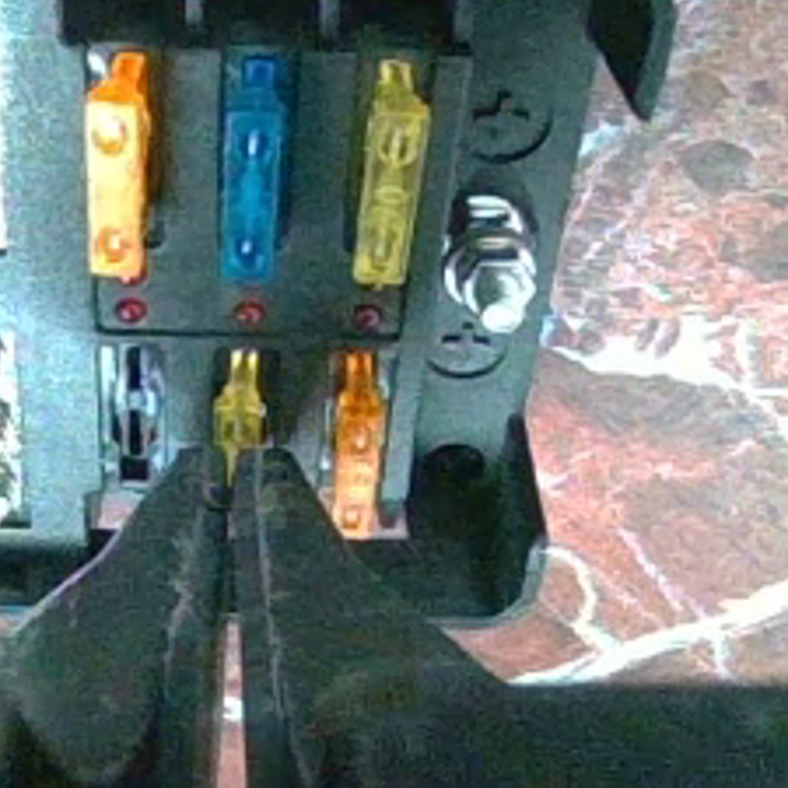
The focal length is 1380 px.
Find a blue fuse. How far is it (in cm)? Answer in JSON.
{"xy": [257, 106], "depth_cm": 12.2}
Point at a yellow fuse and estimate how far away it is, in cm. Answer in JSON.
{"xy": [397, 117], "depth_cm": 12.1}
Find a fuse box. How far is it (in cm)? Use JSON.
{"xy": [187, 124], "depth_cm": 12.9}
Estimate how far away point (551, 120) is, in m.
0.14
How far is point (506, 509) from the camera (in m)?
0.16
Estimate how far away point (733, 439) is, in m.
0.19
